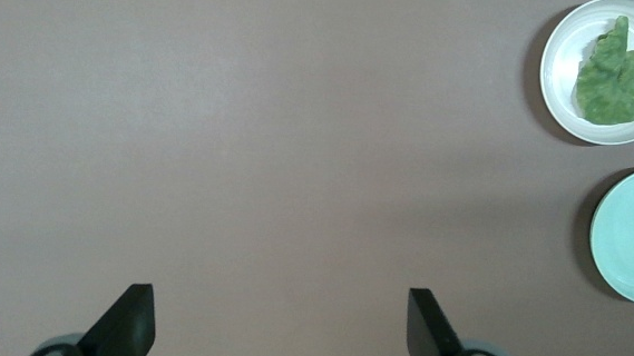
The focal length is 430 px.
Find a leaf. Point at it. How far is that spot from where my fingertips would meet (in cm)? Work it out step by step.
Where the fingertips would meet: at (281, 309), depth ~ 16.4 cm
Leaf: at (613, 90), depth ~ 58.9 cm
Forward = object depth - fingertip depth = 58.9 - 16.4 = 42.5 cm
Right of the fingertips ~ 42.9 cm
Down from the fingertips ~ -13.9 cm
Distance = sqrt(forward**2 + right**2 + down**2) = sqrt(42.5**2 + 42.9**2 + (-13.9)**2) = 62.0 cm
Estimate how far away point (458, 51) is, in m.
0.60
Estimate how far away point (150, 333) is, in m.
0.15
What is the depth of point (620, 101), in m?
0.59
